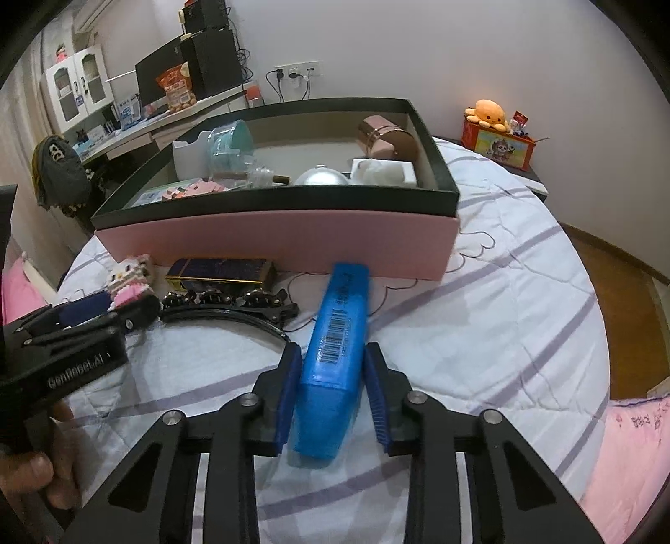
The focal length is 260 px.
[INFO] the long blue plastic case at pixel (337,352) real width: 0.025 meters
[INFO] camera range to the long blue plastic case at pixel (337,352): 0.106 meters
